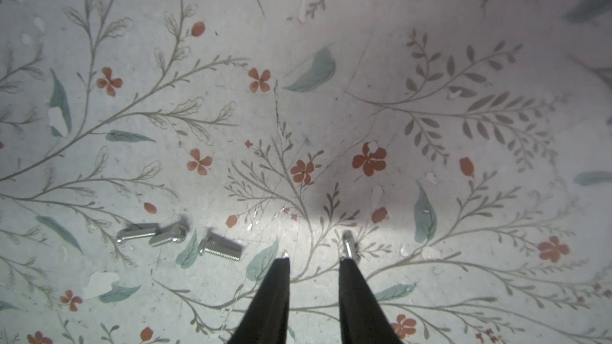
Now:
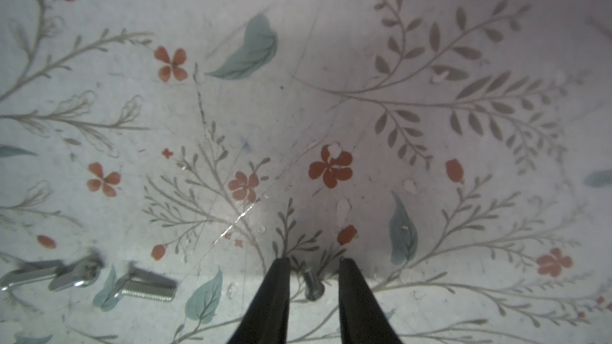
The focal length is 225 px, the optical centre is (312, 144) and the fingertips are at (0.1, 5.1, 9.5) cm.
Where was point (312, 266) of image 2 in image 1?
[350, 239]
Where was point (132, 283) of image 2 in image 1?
[211, 245]
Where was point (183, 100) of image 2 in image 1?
[264, 105]
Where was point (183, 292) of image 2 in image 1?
[246, 256]
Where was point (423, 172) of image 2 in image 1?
[441, 167]
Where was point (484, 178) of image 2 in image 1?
[491, 173]
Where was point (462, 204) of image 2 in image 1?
[473, 194]
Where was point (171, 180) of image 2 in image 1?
[249, 164]
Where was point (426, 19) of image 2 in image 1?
[444, 53]
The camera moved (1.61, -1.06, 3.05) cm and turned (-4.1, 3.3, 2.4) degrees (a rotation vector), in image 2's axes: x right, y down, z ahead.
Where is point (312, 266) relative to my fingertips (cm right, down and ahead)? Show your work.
In image 1: (350, 239)
Lens distortion: small
Corrected for the turn = (350, 239) rotated by (4.1, -3.3, -2.4) degrees = (339, 219)
Disparity in y = 219 - 266 = -47 px
Pixels from centre = 219 - 144 = 75 px
Depth = (focal length * move down - pixels from centre * move ahead) / disparity = (225 * (-1.06) - 75 * 3.05) / (-47) = (-238.5 - 228.75) / (-47) = -467.25 / (-47) = 9.9 cm
Right of the camera: about 0.0 cm
Down from the camera: about 5.0 cm
Offset = (right, down, depth) - fingertips = (0.0, 5.0, 9.9) - (0.1, 5.1, 9.5) = (-0.1, -0.1, 0.4) cm
Between the fingers? yes
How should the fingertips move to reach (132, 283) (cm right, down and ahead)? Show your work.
In image 1: (211, 245)
Lens distortion: small
Corrected for the turn = (211, 245) rotated by (4.1, -3.3, -2.4) degrees = (202, 233)
Disparity in x = 202 - 132 = 70 px
Pixels from centre = 202 - 312 = -110 px
Depth = (focal length * move right - pixels from centre * move ahead) / disparity = (225 * 1.61 - (-110) * 3.05) / 70 = (362.25 - (-335.5)) / 70 = 697.75 / 70 = 10.0 cm
Right of the camera: about -8.0 cm
Down from the camera: about 5.8 cm
Offset = (right, down, depth) - fingertips = (-8.0, 5.8, 10.0) - (0.1, 5.1, 9.5) = (-8.1, 0.7, 0.5) cm
Between the fingers? no
